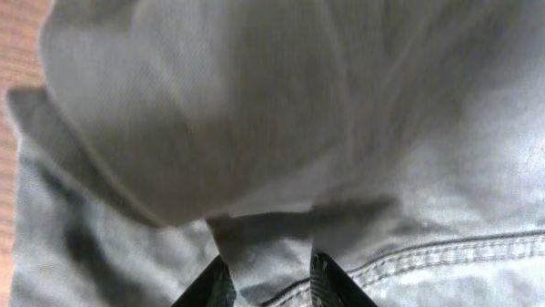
If the hand keeps moving straight where it points, how far until the fingertips are level with the cloth at (338, 126)? [m] Round it. 0.03 meters.
Need to know: does aligning with the cloth at (338, 126) require a leftward move of the jaws? Answer yes or no. No.
which way in the cam pic up or down so the jaws face the cloth at (338, 126) Up.
